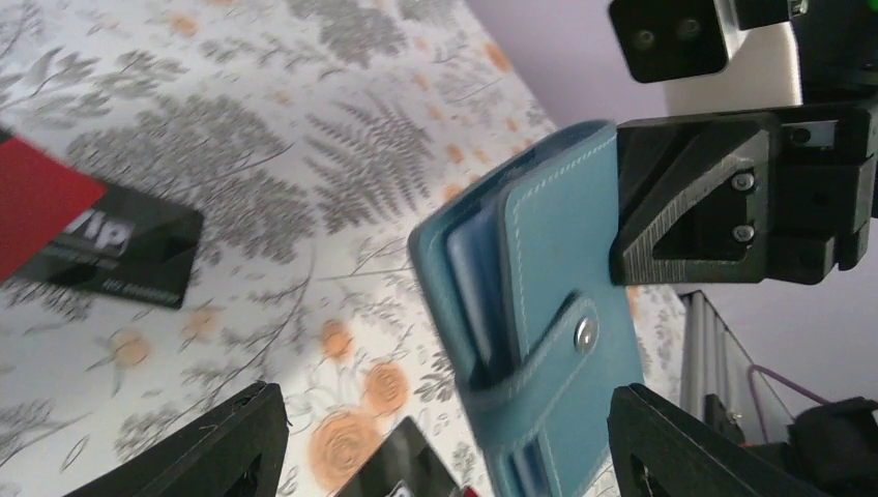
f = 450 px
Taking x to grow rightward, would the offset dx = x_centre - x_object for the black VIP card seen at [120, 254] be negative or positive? positive
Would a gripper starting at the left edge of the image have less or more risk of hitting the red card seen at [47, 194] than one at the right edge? more
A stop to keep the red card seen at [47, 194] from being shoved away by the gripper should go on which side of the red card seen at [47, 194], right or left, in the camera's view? left
